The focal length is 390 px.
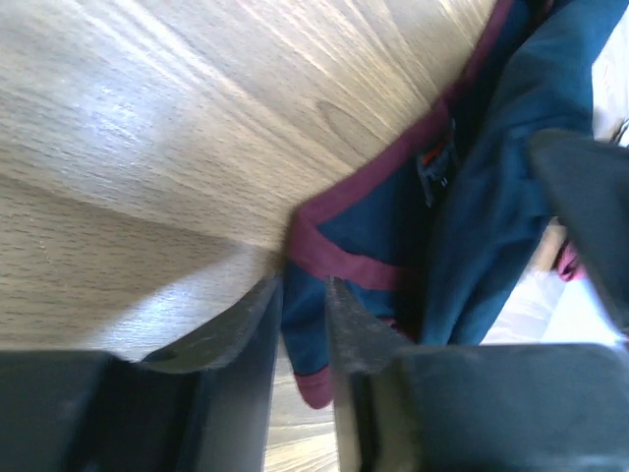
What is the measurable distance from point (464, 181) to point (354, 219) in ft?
0.206

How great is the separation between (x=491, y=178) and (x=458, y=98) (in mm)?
64

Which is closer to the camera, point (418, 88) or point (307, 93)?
point (307, 93)

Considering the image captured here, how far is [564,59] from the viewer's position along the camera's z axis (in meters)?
0.195

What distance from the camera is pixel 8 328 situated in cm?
11.1

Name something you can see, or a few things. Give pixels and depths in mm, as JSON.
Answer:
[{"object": "trimmed hem", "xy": [339, 260], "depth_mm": 199}]

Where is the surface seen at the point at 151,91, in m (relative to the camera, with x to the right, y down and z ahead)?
(-0.051, -0.046, 0.118)

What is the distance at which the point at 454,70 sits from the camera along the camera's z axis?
0.740 ft

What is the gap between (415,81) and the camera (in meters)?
0.204

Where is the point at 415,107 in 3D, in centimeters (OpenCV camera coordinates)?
(5.4, -7.4, 21.1)

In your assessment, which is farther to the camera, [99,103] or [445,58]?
[445,58]

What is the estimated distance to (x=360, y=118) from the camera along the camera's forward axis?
18.4cm

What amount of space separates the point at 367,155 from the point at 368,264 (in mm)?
60

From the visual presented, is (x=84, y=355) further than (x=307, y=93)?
No

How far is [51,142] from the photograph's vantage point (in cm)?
10.4

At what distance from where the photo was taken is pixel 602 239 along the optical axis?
138 millimetres

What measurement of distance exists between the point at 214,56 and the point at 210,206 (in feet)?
0.170

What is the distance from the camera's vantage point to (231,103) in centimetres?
13.7
